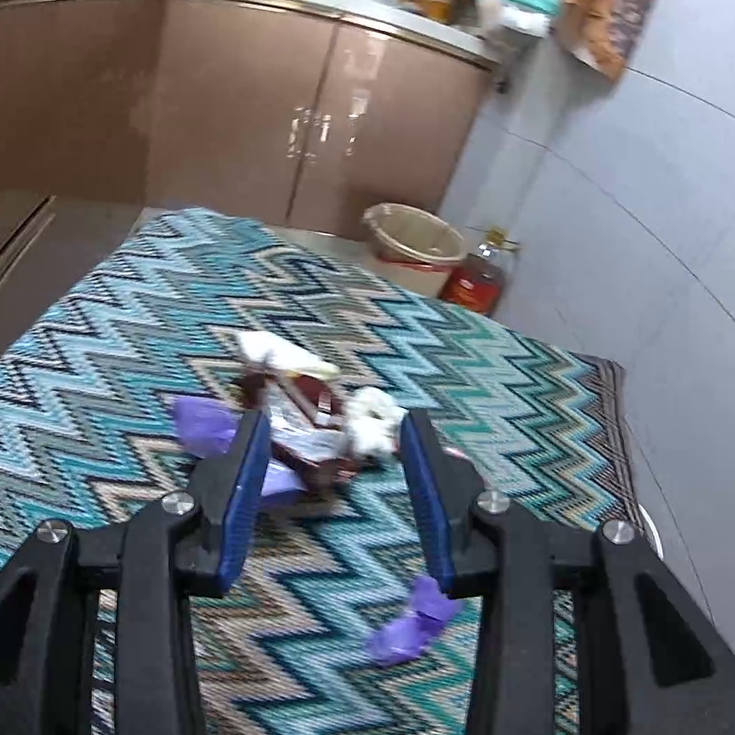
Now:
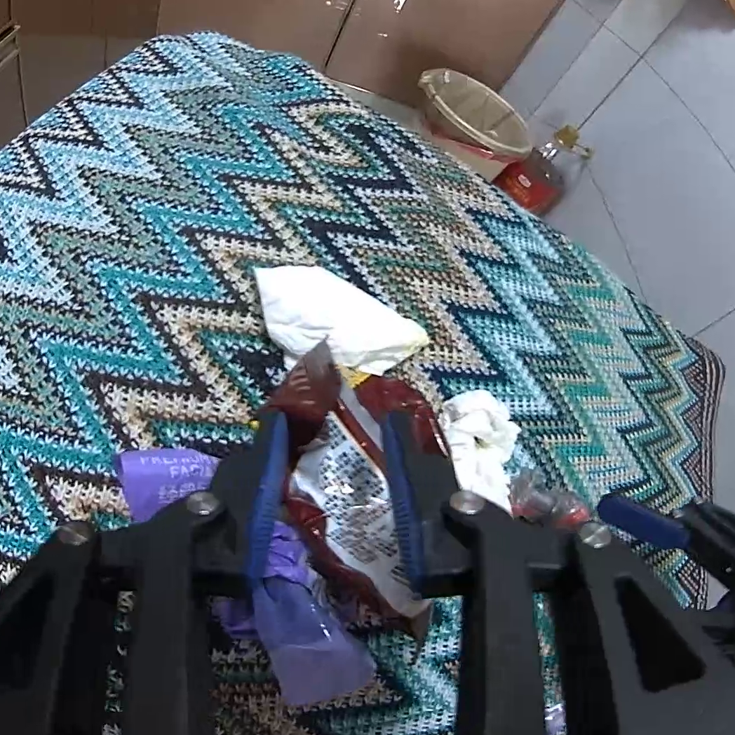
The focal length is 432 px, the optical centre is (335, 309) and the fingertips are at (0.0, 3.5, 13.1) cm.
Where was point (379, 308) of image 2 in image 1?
[310, 355]
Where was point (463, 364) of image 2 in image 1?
[367, 381]
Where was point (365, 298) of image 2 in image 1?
[302, 350]
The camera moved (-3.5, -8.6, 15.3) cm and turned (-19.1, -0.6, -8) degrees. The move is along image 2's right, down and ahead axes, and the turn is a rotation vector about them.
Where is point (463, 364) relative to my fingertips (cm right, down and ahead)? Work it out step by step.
In image 1: (367, 381)
Lens distortion: small
Corrected for the turn = (367, 381) rotated by (19.1, 0.6, 8) degrees = (371, 240)
Shift in y = 240 - 364 = -124 px
Pixels from centre = 240 - 309 = -69 px
Depth = (focal length × move down - pixels from centre × move ahead) / shift = (432 × (-8.6) - (-69) × 15.3) / (-124) = (-3715.2 - (-1055.7)) / (-124) = -2659.5 / (-124) = 21.4 cm
Right of the camera ≈ 6.6 cm
Down from the camera ≈ 2.8 cm
From the fingertips = (right, down, depth) - fingertips = (6.6, 2.8, 21.4) - (0.0, 3.5, 13.1) = (6.6, -0.7, 8.3) cm
If I closed now, would that point be between the fingertips? no
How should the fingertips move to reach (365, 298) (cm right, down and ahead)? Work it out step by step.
In image 1: (302, 350)
Lens distortion: small
Corrected for the turn = (302, 350) rotated by (19.1, 0.6, 8) degrees = (311, 199)
Shift in y = 199 - 298 = -99 px
Pixels from centre = 199 - 309 = -110 px
Depth = (focal length × move down - pixels from centre × move ahead) / shift = (432 × (-8.6) - (-110) × 15.3) / (-99) = (-3715.2 - (-1683)) / (-99) = -2032.2 / (-99) = 20.5 cm
Right of the camera = (x - centre x) × depth / focal length = (365 - 335) × 20.5 / 432 = 1.4 cm
Down from the camera = (y - centre y) × depth / focal length = (298 - 309) × 20.5 / 432 = -0.5 cm
From the fingertips = (right, down, depth) - fingertips = (1.4, -0.5, 20.5) - (0.0, 3.5, 13.1) = (1.4, -4.0, 7.4) cm
If I closed now, would that point be between the fingertips? no
